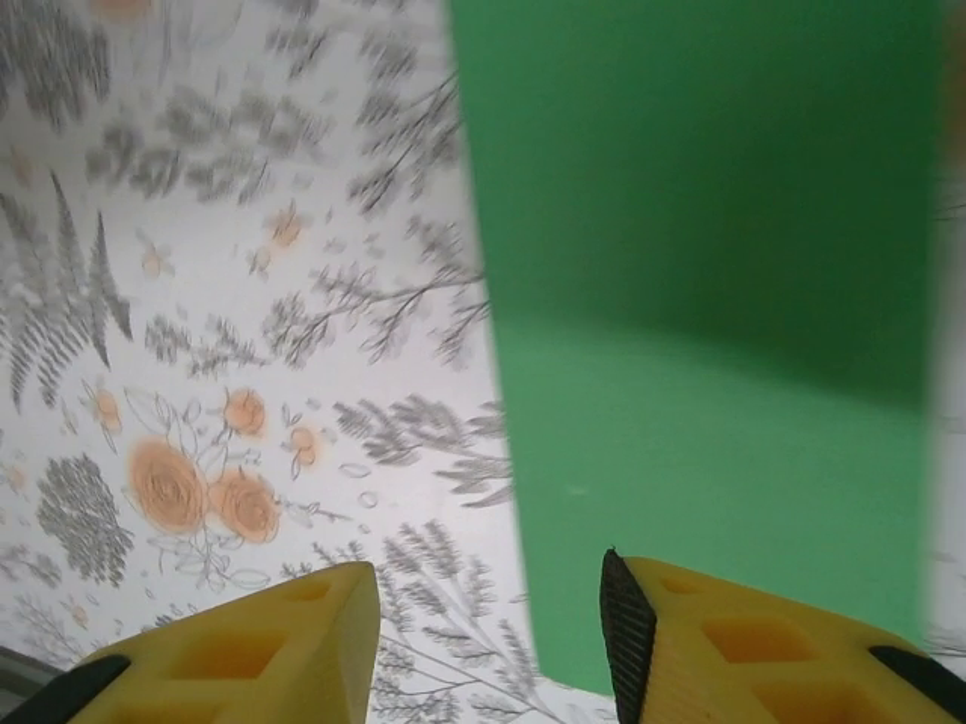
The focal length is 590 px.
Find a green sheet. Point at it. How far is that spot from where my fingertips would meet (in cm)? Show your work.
Where the fingertips would meet: pixel (494, 585), depth ≈ 9.3 cm
Green sheet: pixel (702, 172), depth ≈ 14.4 cm
Ahead = object depth - fingertip depth = 14.4 - 9.3 = 5.1 cm
Right of the fingertips ≈ 5.2 cm
Down from the fingertips ≈ -8.2 cm
Distance = sqrt(ahead^2 + right^2 + down^2) = sqrt(5.1^2 + 5.2^2 + (-8.2)^2) = 11.0 cm
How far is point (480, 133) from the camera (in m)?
0.165
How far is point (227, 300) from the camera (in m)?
0.209
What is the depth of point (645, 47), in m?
0.144
